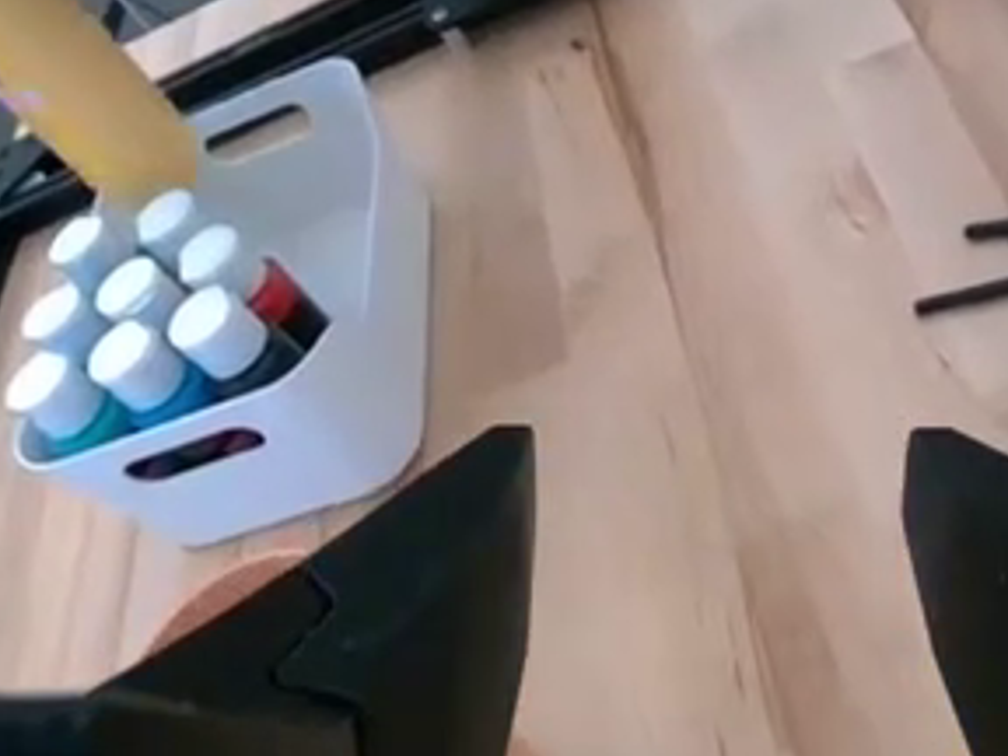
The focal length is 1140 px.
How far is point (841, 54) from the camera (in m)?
0.52
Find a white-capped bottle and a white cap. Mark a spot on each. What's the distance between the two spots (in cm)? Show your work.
White-capped bottle: pixel (50, 400), depth ≈ 41.7 cm
White cap: pixel (215, 330), depth ≈ 40.6 cm
Offset in the image plane ≈ 7.1 cm
Depth offset = 41.7 - 40.6 = 1.1 cm
Straight-line distance = √(offset in the image plane² + depth offset²) = √(7.1² + 1.1²) = 7.2 cm
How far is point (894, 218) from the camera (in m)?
0.44
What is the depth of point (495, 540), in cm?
8.7
